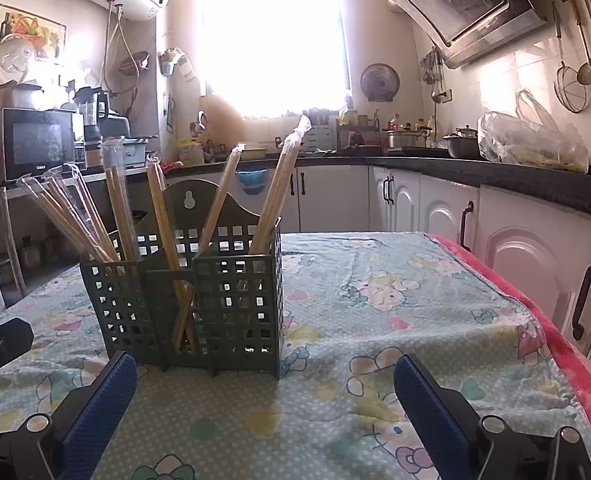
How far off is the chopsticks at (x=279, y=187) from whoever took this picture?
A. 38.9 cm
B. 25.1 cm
B

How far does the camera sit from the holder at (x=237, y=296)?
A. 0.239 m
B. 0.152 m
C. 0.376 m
A

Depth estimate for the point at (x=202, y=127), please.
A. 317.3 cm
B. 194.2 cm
B

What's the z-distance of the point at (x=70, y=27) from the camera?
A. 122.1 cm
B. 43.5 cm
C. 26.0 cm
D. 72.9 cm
A

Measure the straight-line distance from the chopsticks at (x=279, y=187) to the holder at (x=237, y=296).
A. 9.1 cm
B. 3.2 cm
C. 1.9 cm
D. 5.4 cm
A

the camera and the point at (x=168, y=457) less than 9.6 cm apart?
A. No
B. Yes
A

